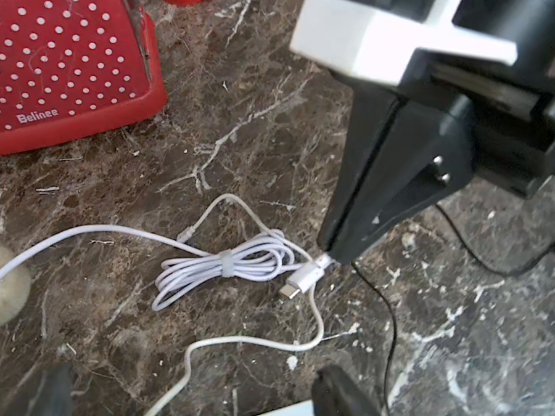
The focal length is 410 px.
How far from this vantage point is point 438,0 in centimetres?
14.1

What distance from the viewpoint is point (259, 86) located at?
1.623 ft

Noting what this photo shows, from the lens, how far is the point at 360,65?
13.5 cm

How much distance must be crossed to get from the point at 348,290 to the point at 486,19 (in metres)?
0.237

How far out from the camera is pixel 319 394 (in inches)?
3.88

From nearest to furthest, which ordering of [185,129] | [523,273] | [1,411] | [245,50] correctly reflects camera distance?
[1,411] < [523,273] < [185,129] < [245,50]

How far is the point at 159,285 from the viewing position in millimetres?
371

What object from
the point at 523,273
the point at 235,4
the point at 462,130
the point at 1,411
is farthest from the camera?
the point at 235,4

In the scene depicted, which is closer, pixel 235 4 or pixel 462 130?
pixel 462 130

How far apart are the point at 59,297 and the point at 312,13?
13.33 inches

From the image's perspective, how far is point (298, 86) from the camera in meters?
0.497

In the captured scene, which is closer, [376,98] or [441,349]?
[376,98]

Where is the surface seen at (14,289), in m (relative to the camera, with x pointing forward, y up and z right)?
(0.335, -0.069, -0.231)

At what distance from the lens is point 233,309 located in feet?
1.212

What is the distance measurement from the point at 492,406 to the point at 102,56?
414 mm

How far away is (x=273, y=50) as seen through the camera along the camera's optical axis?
52.7 centimetres

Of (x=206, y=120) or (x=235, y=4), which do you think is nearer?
(x=206, y=120)

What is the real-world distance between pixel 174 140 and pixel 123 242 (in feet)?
0.413

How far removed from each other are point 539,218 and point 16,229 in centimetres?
49.4

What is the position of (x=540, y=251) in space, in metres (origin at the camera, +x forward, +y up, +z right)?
(0.411, -0.029, 0.212)

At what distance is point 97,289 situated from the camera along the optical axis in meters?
0.369

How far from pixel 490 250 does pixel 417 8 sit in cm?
31.7

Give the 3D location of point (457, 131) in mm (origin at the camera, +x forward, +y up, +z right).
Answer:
(191, 31, 73)
